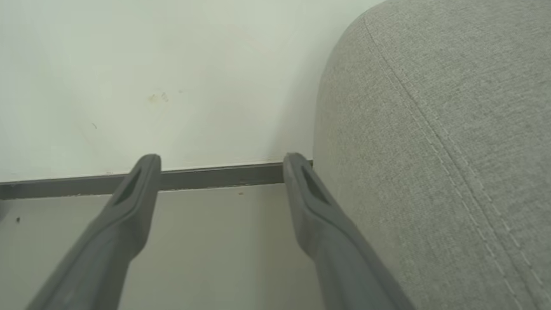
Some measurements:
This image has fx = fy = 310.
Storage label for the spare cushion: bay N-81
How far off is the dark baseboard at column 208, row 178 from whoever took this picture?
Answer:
549 mm
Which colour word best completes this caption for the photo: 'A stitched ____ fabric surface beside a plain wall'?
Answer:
Grey
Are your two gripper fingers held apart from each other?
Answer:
Yes, there is an open gap between my two fingers.
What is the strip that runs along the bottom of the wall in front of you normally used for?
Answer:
It covers the joint between the wall and the floor and protects the wall from knocks.
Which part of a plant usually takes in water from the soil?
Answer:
The roots
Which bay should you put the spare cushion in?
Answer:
The spare cushion should go in bay N-81.
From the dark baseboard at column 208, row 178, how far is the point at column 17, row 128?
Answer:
343 mm
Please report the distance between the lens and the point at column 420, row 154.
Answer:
164 mm
